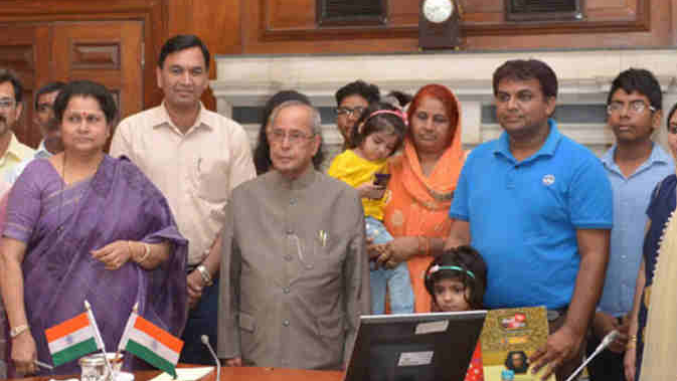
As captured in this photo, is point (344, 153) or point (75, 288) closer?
point (75, 288)

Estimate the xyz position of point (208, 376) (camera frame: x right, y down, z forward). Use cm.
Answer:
(-35, 50, 250)

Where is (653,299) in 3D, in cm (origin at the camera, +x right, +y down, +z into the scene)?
(91, 32, 276)

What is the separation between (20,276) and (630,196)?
2047 mm

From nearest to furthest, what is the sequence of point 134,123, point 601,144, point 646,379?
1. point 646,379
2. point 134,123
3. point 601,144

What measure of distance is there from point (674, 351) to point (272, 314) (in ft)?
3.86

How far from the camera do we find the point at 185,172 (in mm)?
3419

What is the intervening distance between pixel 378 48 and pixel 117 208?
2.56 meters

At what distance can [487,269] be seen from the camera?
291 centimetres

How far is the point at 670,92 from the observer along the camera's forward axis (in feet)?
15.2

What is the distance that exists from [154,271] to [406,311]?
0.87 m

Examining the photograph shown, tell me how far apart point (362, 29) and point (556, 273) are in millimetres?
2698

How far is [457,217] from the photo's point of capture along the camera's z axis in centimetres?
312

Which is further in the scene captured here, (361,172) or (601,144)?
(601,144)

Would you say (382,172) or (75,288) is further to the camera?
(382,172)

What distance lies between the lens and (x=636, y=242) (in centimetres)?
328

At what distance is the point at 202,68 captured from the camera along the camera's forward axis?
3.49 m

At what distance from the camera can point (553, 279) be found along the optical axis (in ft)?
9.37

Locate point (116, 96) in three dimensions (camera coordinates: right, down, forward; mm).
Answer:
(-1317, -560, 5563)

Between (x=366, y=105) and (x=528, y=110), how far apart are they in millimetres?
1208

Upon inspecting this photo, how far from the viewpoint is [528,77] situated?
296 centimetres

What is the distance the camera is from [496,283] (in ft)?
9.51

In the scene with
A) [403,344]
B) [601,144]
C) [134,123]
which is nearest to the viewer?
[403,344]
